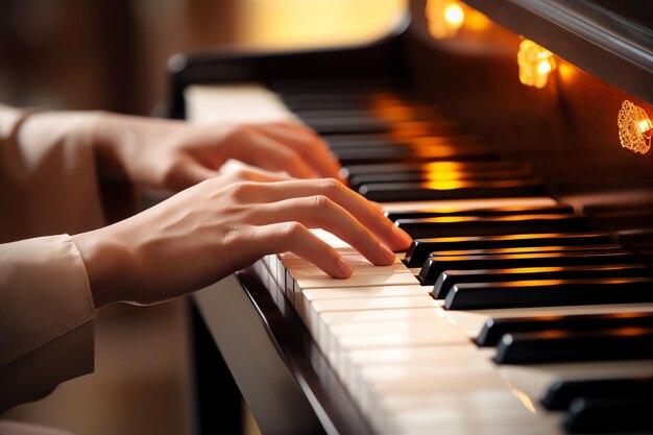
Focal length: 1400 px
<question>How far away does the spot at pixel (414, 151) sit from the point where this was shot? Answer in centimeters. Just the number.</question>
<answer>79.1</answer>
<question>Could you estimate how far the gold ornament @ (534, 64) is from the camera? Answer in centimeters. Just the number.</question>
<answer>71.9</answer>
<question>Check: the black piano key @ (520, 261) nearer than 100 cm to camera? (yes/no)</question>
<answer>Yes.</answer>
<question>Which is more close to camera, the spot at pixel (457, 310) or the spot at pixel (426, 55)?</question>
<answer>spot at pixel (457, 310)</answer>
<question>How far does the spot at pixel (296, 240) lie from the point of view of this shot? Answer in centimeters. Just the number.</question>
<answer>60.1</answer>
